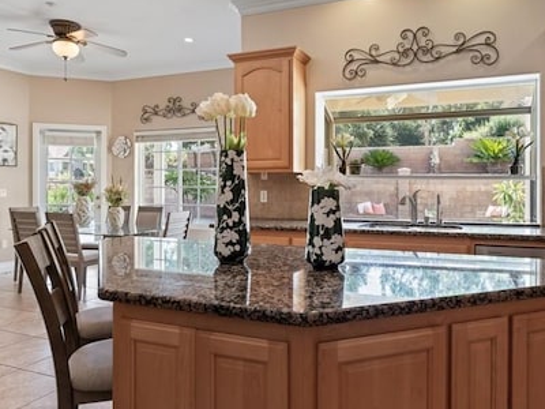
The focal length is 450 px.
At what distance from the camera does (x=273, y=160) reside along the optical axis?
3.91m

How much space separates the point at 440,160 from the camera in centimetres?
396

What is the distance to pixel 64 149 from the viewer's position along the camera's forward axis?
6998 millimetres

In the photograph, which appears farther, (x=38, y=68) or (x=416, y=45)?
(x=38, y=68)

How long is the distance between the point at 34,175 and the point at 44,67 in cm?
158

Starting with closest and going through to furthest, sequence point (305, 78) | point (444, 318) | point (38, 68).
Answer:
point (444, 318) < point (305, 78) < point (38, 68)

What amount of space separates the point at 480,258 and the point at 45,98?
264 inches

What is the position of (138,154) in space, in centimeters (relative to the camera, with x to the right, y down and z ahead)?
(-205, -77, 695)

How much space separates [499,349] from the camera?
1.37 metres

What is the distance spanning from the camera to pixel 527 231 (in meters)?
3.17

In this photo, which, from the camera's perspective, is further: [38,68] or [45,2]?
[38,68]

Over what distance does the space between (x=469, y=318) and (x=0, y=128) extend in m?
6.75

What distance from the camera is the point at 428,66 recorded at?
145 inches

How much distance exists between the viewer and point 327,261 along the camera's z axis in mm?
1695

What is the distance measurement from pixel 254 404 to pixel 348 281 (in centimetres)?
49

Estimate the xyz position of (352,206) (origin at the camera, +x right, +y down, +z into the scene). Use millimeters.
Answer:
(759, 16, 4287)

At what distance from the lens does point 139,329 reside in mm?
1420

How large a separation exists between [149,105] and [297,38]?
11.3 ft

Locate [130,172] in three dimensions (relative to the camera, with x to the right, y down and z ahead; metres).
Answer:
(-2.18, -0.50, 6.98)

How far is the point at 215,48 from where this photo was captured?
569 centimetres

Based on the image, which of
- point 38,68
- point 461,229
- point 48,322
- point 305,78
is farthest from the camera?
point 38,68

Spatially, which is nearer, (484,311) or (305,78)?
(484,311)

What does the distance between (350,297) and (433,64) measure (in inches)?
117
